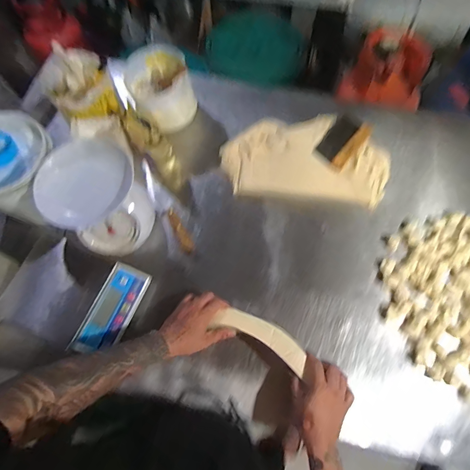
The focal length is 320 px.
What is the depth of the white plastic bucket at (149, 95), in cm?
86.5
